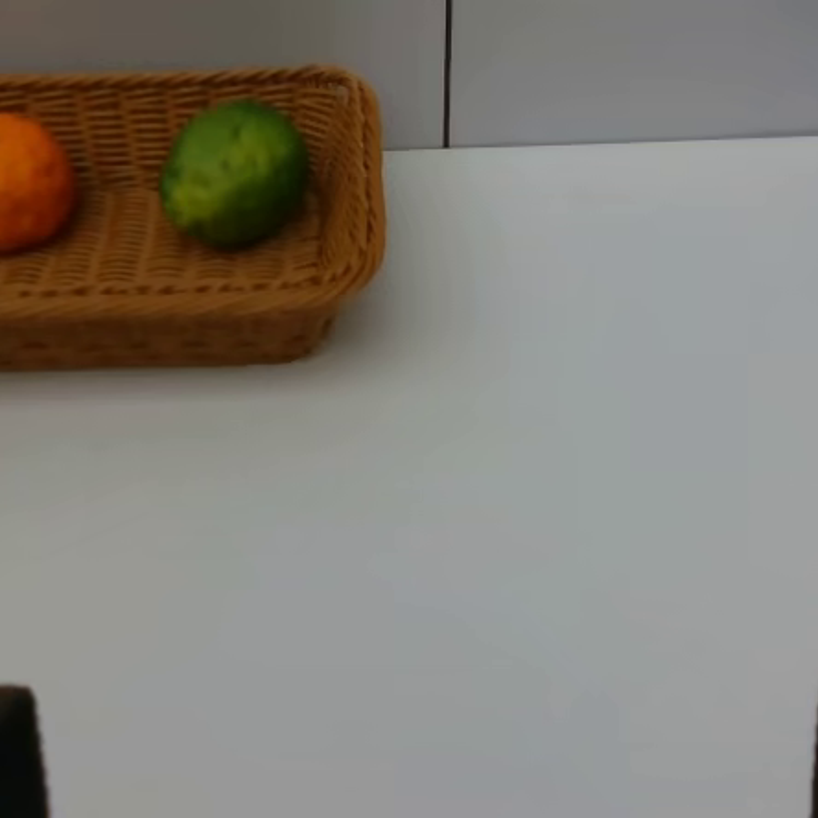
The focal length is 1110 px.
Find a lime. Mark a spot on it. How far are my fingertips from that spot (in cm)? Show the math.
Where the fingertips would meet: pixel (433, 734), depth ≈ 12.0 cm
Lime: pixel (236, 166), depth ≈ 55.9 cm
Ahead = object depth - fingertip depth = 55.9 - 12.0 = 43.9 cm
Right of the fingertips ≈ -8.2 cm
Down from the fingertips ≈ -17.3 cm
Distance = sqrt(ahead^2 + right^2 + down^2) = sqrt(43.9^2 + (-8.2)^2 + (-17.3)^2) = 47.9 cm
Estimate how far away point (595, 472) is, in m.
0.502
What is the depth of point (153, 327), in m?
0.514
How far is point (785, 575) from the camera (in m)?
0.460
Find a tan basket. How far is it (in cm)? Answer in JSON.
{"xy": [122, 293], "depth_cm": 49.2}
